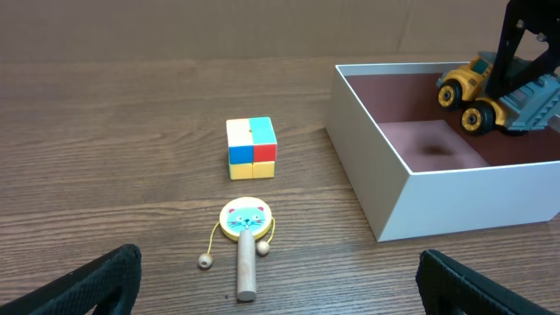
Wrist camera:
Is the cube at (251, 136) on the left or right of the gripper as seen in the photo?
Left
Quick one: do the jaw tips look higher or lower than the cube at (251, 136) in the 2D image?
Lower
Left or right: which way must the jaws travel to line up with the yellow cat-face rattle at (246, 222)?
Left
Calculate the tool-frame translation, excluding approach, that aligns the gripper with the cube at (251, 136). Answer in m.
0.030 m left; 0.038 m down
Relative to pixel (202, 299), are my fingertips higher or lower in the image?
Higher
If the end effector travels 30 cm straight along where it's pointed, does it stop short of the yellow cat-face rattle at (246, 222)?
No
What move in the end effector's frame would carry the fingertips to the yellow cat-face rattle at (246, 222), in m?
0.031 m left; 0.098 m down; 0.142 m forward
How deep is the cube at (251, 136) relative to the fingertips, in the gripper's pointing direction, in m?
0.207 m
